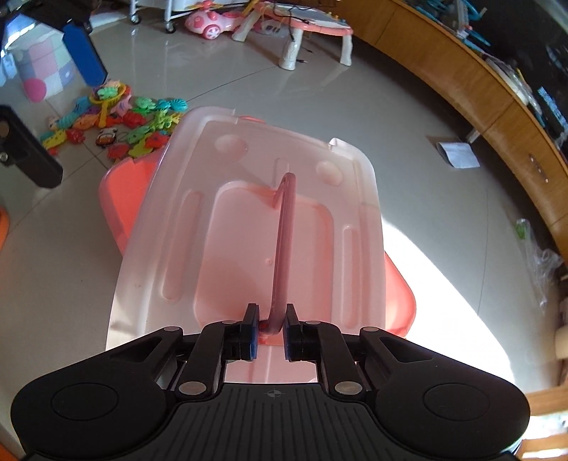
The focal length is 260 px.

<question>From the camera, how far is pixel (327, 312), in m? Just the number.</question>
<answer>0.158</answer>
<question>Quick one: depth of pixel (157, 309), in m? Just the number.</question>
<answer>0.129</answer>
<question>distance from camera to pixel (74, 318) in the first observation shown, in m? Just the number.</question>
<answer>0.269</answer>
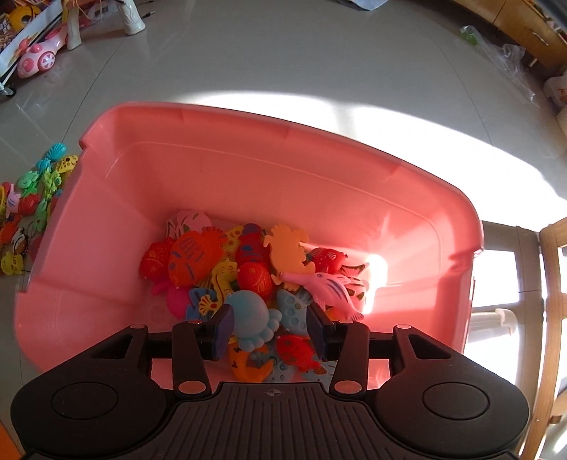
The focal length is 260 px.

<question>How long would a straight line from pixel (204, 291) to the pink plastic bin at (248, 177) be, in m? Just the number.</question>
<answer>0.109</answer>
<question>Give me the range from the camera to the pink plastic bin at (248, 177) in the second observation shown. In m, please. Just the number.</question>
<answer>0.193</answer>
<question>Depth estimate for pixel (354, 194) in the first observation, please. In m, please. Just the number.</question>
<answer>0.195</answer>
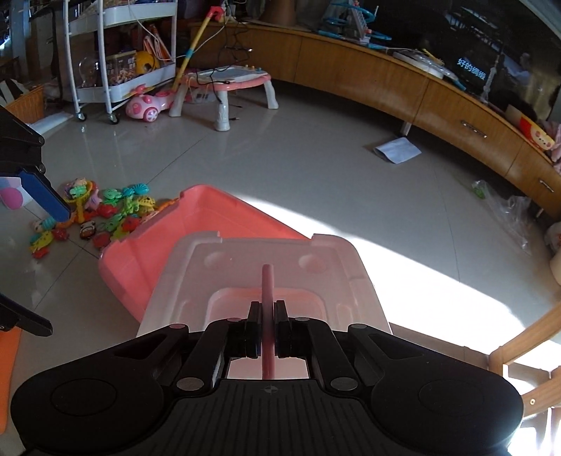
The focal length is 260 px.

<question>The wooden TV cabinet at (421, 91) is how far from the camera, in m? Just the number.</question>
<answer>0.748</answer>
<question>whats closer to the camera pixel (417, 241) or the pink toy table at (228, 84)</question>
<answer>pixel (417, 241)</answer>
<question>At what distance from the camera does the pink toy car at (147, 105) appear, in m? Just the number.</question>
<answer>0.755</answer>
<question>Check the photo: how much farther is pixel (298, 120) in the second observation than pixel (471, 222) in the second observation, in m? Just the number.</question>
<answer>0.204</answer>
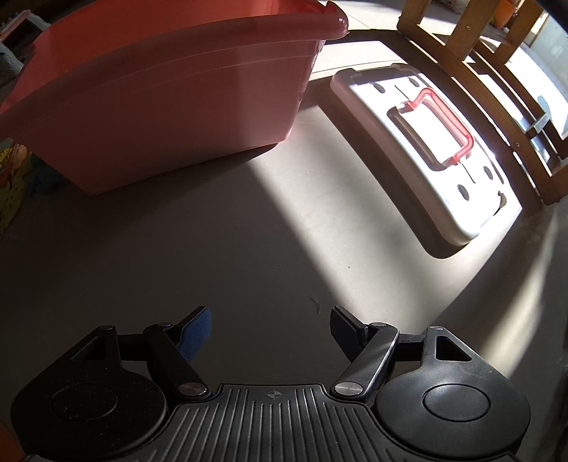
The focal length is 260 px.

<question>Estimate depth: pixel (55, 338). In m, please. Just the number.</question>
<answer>0.200</answer>
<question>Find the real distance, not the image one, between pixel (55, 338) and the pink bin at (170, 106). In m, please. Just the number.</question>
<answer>0.255</answer>
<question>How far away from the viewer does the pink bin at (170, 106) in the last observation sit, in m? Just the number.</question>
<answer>0.165</answer>
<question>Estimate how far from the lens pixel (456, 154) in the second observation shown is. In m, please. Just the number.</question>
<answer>0.341</answer>
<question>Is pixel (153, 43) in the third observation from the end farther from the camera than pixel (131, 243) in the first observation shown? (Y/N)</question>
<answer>Y.</answer>
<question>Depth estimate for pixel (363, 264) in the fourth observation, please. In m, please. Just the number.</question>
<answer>0.243</answer>
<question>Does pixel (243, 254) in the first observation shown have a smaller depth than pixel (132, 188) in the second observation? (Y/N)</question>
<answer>Y.</answer>
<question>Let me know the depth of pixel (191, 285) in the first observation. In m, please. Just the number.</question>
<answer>0.142</answer>
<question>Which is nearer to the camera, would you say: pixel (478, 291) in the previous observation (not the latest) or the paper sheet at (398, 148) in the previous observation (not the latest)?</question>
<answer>pixel (478, 291) in the previous observation (not the latest)</answer>
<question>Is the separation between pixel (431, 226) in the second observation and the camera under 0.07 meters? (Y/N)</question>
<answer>N.</answer>
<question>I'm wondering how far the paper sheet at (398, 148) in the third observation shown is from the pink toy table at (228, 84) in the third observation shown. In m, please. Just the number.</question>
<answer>0.665</answer>
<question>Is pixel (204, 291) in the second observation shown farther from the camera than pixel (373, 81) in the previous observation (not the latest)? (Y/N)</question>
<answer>N.</answer>
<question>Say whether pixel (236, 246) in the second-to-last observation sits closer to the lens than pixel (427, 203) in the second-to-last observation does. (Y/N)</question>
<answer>Y.</answer>
